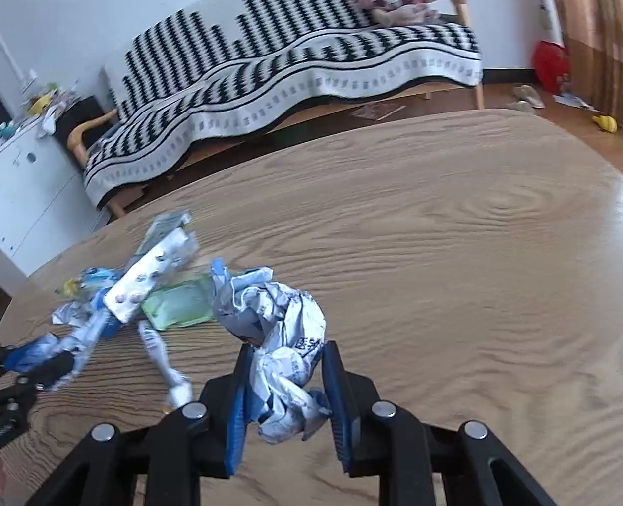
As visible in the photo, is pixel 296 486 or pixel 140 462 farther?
pixel 296 486

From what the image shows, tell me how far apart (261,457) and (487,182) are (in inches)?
11.66

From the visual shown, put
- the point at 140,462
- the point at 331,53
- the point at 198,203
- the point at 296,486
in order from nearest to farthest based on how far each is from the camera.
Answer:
the point at 140,462 → the point at 296,486 → the point at 198,203 → the point at 331,53

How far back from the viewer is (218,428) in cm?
6.6

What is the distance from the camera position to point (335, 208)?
0.29m

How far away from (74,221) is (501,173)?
1.91 metres

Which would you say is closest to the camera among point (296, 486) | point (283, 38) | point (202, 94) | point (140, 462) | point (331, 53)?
point (140, 462)

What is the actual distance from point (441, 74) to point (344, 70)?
339mm

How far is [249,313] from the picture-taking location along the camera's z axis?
11.7 cm

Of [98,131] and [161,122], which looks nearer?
[161,122]

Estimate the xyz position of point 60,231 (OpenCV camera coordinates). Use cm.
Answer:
(-135.8, -15.7, 123.9)

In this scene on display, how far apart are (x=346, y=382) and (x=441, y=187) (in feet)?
0.77

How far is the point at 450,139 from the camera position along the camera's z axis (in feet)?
1.06

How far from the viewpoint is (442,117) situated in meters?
0.36

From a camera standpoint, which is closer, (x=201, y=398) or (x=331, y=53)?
(x=201, y=398)

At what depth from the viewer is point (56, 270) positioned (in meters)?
0.45

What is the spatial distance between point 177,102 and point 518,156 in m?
1.12

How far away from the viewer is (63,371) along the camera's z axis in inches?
6.02

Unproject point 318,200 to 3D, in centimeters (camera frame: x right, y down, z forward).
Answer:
(0.7, -5.3, 30.6)

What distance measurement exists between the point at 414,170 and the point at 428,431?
0.28 metres

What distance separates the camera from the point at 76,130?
96.4 cm

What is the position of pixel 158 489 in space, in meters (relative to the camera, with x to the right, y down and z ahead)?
(-0.030, 0.048, 0.042)

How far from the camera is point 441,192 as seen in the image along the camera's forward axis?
0.856ft
